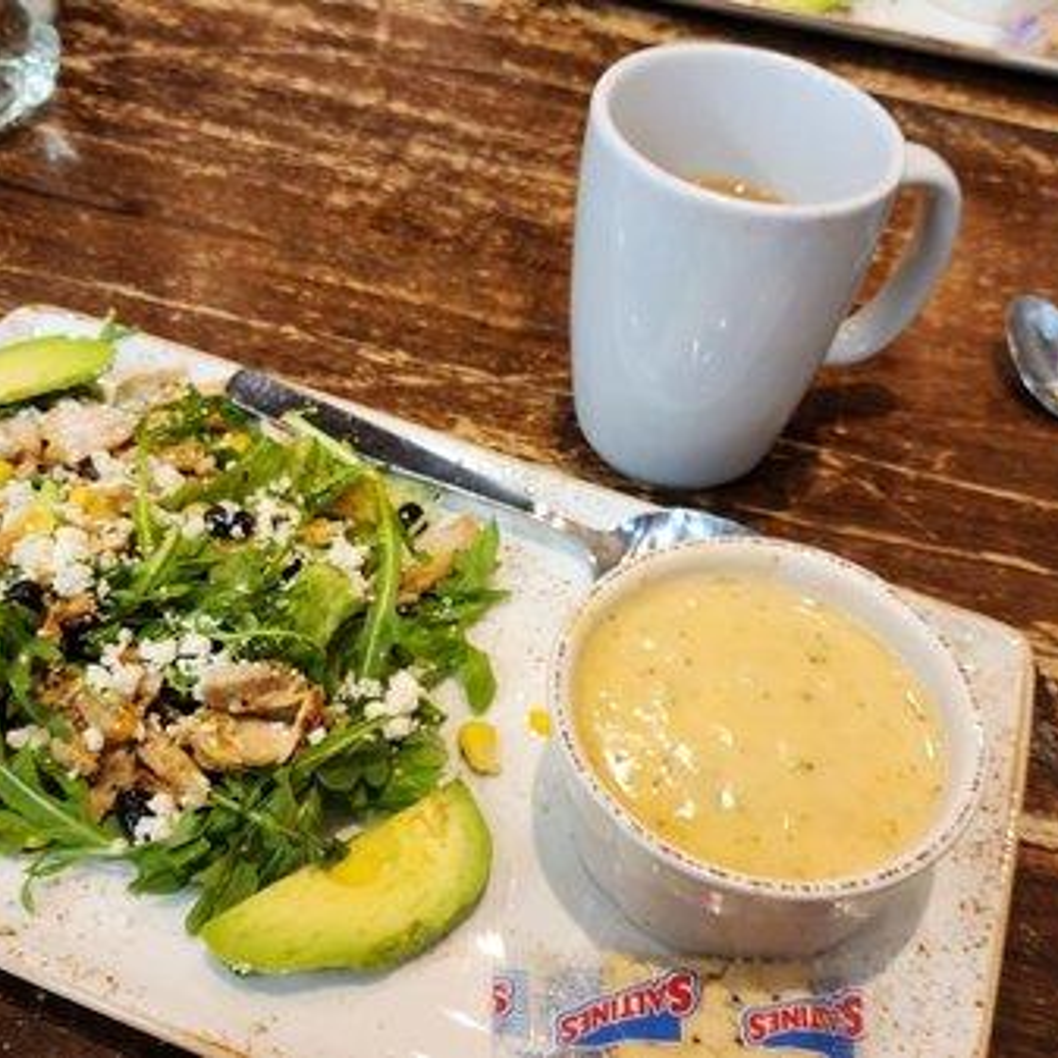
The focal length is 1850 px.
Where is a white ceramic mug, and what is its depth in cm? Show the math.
Position in the image: (733, 262)
Endpoints: (638, 478), (811, 67)
Span in the image = sqrt((811 - 638)^2 + (478 - 67)^2) = 446 px
True span ≈ 11.9 cm
Depth = focal length * true span / span in the image = 1850 * 11.9 / 446 = 49.4 cm
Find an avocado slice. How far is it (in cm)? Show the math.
Position in the image: (365, 896)
Endpoints: (224, 962), (488, 836)
Span in the image = sqrt((488 - 224)^2 + (962 - 836)^2) = 293 px
True span ≈ 6.3 cm
Depth = focal length * true span / span in the image = 1850 * 6.3 / 293 = 39.8 cm
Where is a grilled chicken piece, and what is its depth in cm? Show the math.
Position in the image: (252, 717)
Endpoints: (183, 739), (318, 692)
Span in the image = sqrt((318 - 183)^2 + (739 - 692)^2) = 143 px
True span ≈ 3.3 cm
Depth = focal length * true span / span in the image = 1850 * 3.3 / 143 = 42.7 cm
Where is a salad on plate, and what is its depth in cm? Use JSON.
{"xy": [149, 654], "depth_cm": 43.0}
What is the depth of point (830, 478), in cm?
53.9
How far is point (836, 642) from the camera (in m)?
0.430
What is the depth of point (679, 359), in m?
0.488
